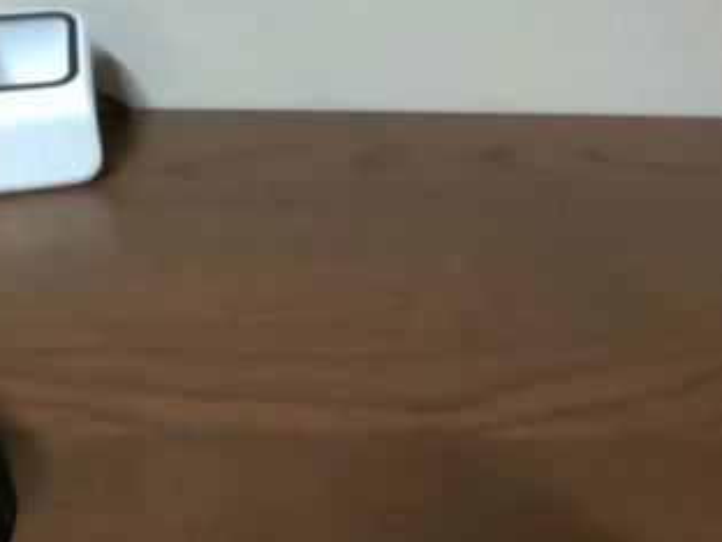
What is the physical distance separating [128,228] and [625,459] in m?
0.307

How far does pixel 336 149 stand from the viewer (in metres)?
0.547

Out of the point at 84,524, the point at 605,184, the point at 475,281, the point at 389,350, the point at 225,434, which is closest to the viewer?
the point at 84,524

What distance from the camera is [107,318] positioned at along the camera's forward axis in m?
0.384

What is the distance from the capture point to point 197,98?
60.7 centimetres

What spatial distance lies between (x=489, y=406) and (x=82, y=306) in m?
0.213

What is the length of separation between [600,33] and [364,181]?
230 mm

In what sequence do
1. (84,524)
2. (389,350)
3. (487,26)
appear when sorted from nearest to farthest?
(84,524), (389,350), (487,26)

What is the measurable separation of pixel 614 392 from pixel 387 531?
127 mm

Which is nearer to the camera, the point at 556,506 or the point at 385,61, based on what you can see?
the point at 556,506

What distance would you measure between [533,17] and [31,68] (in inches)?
14.30

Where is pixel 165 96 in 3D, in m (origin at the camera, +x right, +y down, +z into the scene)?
(-0.158, -0.142, 0.606)

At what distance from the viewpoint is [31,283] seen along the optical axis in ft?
1.342

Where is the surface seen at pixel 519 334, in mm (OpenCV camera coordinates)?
(79, 31, 374)

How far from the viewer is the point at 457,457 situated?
31.1 centimetres

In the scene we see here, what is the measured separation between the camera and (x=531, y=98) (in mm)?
599

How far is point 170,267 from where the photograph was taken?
42.2cm

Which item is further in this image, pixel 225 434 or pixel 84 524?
pixel 225 434

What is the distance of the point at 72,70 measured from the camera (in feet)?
1.607

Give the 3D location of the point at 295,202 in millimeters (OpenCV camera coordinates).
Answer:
(-42, -44, 482)

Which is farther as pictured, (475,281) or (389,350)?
(475,281)

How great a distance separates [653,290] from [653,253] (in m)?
0.037

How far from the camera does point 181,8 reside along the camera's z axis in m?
0.565
